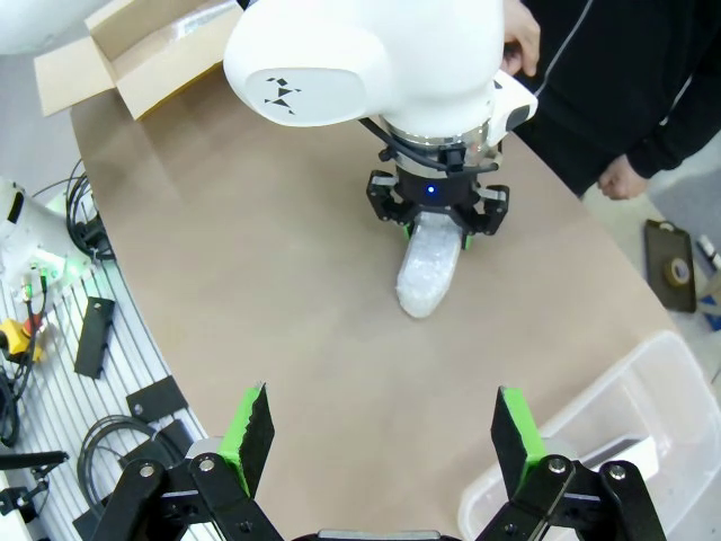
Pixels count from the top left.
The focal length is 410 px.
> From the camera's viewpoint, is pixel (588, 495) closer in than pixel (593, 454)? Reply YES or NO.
YES
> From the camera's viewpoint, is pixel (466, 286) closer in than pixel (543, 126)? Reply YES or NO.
YES
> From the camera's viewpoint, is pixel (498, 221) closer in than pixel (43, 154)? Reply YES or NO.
YES
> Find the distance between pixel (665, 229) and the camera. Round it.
152 centimetres
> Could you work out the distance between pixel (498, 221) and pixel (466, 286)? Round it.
14 centimetres
